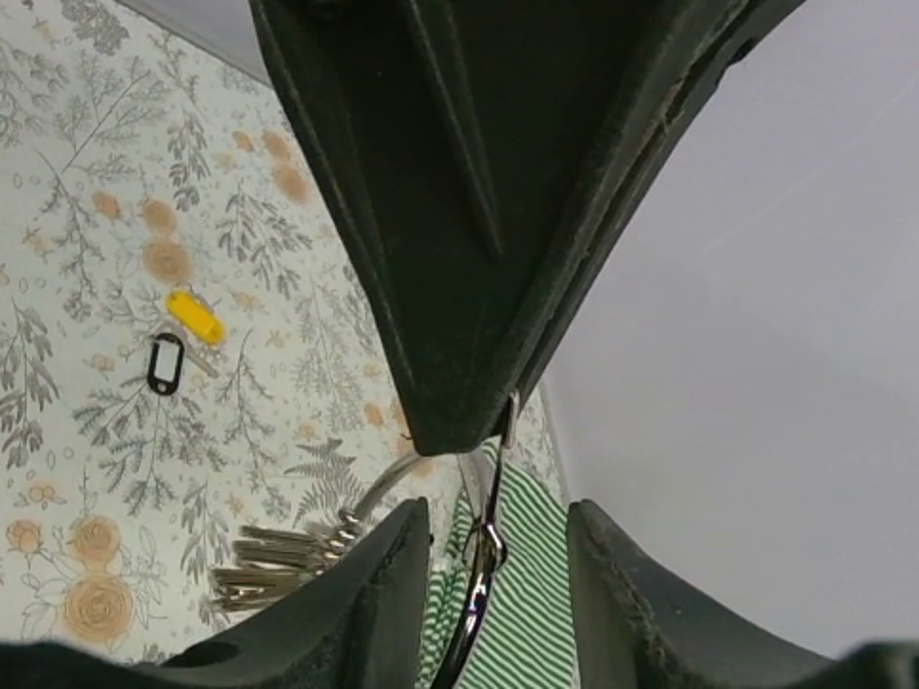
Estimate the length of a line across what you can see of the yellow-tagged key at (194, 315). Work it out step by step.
True size ≈ 4.8 cm
Opposite edges: (170, 294), (221, 339)
Apparent size = √((221 − 170)² + (339 − 294)²) = 68 px
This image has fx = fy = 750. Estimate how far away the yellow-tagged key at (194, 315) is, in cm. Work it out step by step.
Depth = focal length × true size / apparent size = 750 × 4.8 / 68 = 52.9 cm
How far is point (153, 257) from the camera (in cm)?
54.8
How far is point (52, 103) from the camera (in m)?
0.529
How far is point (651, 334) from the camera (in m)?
0.857
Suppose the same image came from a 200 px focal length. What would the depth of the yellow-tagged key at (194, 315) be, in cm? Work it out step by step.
Depth = focal length × true size / apparent size = 200 × 4.8 / 68 = 14.1 cm
